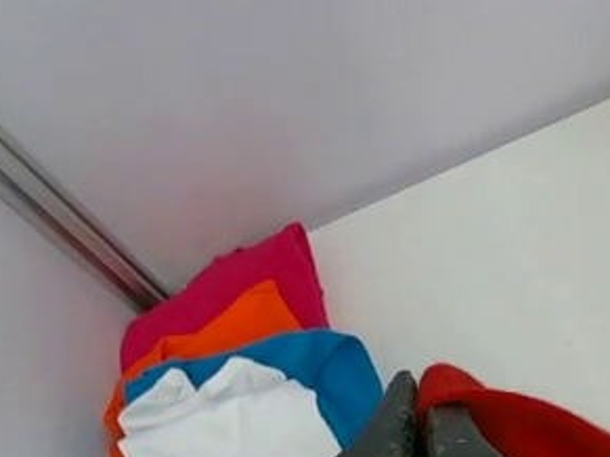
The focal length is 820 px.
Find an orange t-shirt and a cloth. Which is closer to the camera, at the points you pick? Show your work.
Orange t-shirt: at (260, 315), depth ≈ 70.8 cm
Cloth: at (223, 449), depth ≈ 59.9 cm
Compare the depths: 59.9 < 70.8
Closer to the camera: cloth
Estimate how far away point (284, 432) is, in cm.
59.0
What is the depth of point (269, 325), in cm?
70.2
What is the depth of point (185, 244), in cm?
78.4
